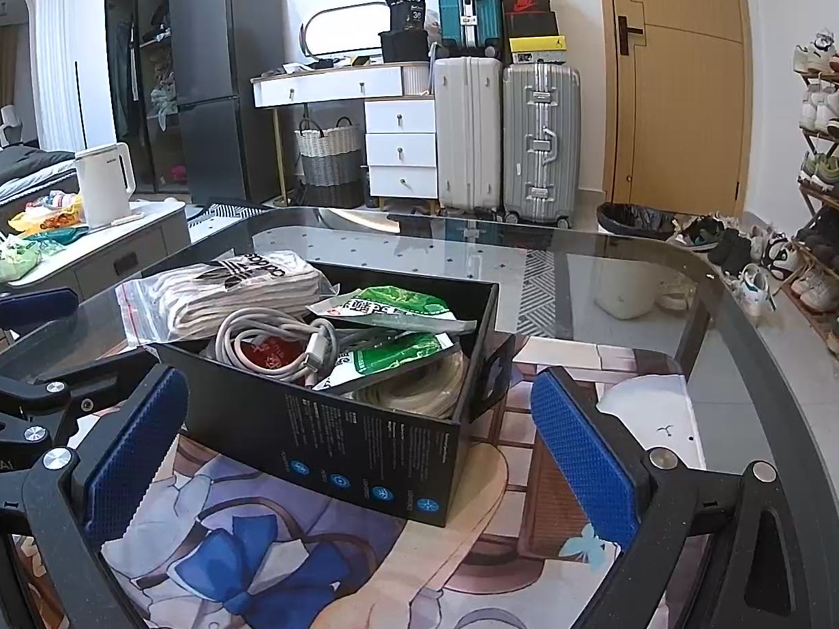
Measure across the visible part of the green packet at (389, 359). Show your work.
Real size ~ 6.1 cm
Edges: (325, 378), (452, 341)
Size in the image = sqrt((452 - 325)**2 + (378 - 341)**2) = 132 px
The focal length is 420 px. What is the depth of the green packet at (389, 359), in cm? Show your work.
Depth = focal length * real size / size in the image = 420 * 6.1 / 132 = 19.4 cm
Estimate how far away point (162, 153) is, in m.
2.643
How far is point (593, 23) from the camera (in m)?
1.700
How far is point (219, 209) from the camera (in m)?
2.373
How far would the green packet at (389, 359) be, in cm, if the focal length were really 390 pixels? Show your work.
Depth = focal length * real size / size in the image = 390 * 6.1 / 132 = 18.0 cm
